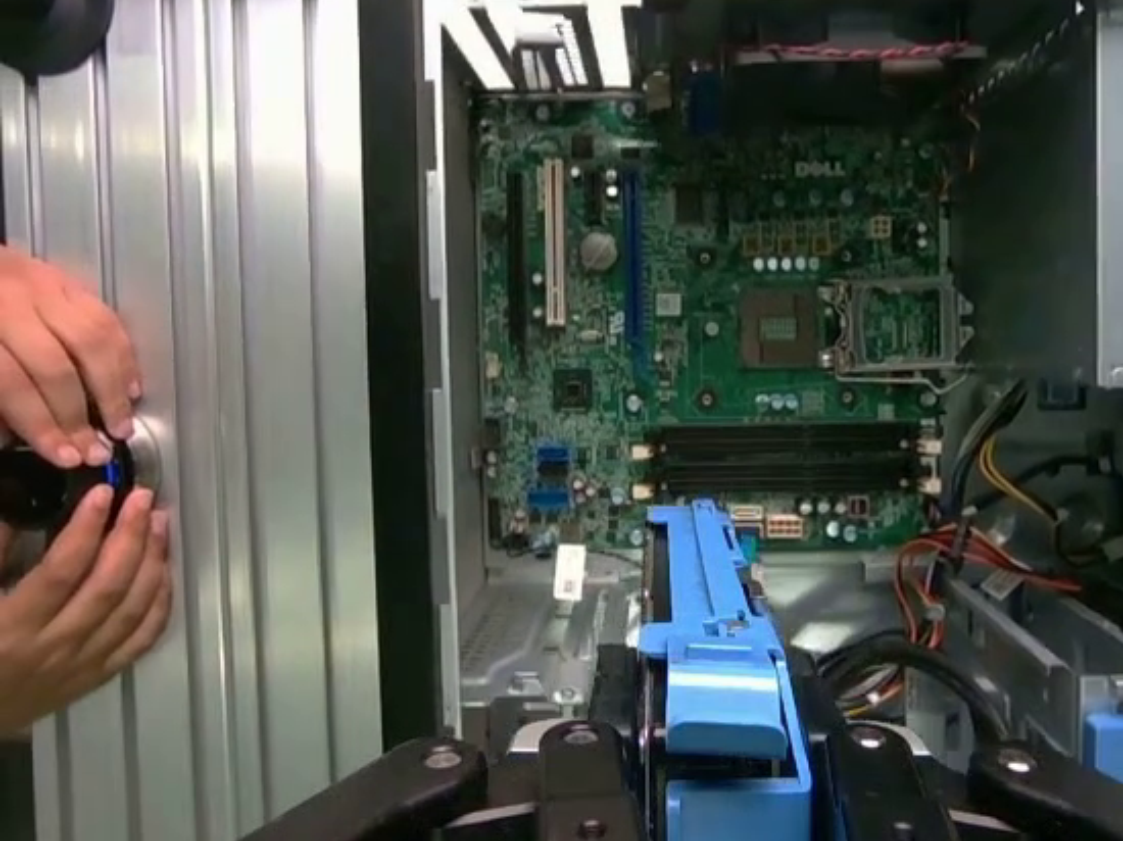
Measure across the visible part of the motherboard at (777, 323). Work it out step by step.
True size: about 24.9 cm
Edge pixels: (481, 321), (963, 325)
Apparent size = sqrt((963 - 481)^2 + (325 - 321)^2) = 482 px
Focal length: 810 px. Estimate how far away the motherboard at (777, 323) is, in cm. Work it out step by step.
Distance = focal length * true size / apparent size = 810 * 24.9 / 482 = 41.8 cm
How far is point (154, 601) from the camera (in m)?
0.446
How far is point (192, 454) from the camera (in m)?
0.457
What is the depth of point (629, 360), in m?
0.433
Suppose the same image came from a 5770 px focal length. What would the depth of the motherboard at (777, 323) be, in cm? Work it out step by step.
Distance = focal length * true size / apparent size = 5770 * 24.9 / 482 = 298.1 cm
